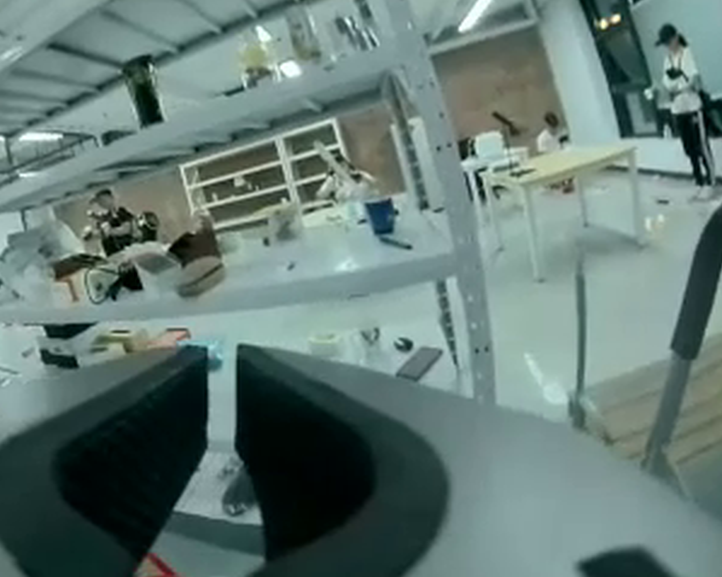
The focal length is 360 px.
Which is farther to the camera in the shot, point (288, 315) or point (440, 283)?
point (288, 315)

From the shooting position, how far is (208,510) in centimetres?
123.2

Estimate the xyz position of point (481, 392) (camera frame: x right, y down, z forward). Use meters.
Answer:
(0.269, 0.231, 0.872)

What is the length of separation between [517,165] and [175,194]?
5.372 m

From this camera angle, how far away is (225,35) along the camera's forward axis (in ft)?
3.532

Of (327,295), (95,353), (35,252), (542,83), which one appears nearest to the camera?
(327,295)

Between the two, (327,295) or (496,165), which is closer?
(327,295)

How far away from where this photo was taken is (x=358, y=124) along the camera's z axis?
5.380m

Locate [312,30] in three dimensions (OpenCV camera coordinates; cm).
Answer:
(-6.7, -52.4, 63.3)

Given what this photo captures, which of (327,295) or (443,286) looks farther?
(443,286)

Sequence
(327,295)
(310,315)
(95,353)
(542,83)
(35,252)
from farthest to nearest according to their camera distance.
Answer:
(542,83) > (310,315) > (95,353) > (35,252) > (327,295)

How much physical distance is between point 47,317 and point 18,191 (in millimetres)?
426

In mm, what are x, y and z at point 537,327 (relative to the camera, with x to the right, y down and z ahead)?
(1092, 269, 2416)

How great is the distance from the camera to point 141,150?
0.691 meters

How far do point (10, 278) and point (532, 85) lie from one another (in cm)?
617.9

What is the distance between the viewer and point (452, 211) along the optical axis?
2.414 feet

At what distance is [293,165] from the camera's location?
559.1 centimetres

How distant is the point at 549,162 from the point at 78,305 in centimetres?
343.4

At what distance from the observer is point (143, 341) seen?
1.469 meters

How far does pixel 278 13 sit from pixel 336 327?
7.430 ft

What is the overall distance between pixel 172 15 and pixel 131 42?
205mm

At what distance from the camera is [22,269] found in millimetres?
1041

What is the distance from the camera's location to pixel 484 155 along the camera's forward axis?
4235mm
